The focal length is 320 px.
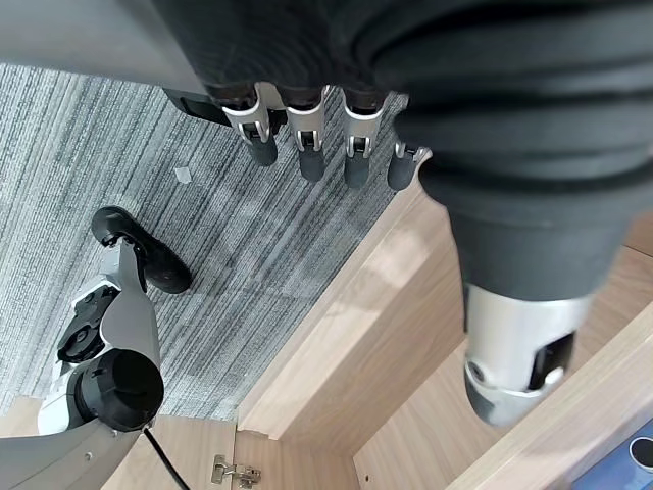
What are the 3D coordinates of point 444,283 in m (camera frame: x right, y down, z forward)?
(0.213, 0.039, 0.601)

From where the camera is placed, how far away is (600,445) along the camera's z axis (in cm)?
28.7

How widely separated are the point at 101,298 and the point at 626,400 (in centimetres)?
54.1

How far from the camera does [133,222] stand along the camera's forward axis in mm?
528

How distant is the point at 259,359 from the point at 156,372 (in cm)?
42.0

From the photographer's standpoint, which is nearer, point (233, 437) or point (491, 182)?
point (491, 182)

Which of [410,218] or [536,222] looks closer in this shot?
[536,222]

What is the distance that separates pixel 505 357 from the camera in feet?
0.22

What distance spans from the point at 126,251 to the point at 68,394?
0.861 feet

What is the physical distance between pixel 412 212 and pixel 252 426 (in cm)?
57.1

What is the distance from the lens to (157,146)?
0.50 meters

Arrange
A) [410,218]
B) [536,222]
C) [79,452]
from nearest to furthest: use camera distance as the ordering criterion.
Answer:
[536,222] → [79,452] → [410,218]

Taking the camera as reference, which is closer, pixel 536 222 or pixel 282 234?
pixel 536 222

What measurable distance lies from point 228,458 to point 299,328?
0.30m

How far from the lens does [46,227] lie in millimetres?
521

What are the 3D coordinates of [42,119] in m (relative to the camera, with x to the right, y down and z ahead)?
(-0.412, -0.204, 0.458)

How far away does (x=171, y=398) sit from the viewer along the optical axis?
2.376 feet

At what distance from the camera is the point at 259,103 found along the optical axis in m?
0.12

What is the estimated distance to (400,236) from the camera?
54.7cm

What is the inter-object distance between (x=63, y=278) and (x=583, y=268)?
719 mm

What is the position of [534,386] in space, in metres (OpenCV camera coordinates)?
(0.044, 0.027, 0.069)

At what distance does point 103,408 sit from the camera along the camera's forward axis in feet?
0.89

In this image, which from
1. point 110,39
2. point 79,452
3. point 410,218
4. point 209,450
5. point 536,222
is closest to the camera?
point 536,222
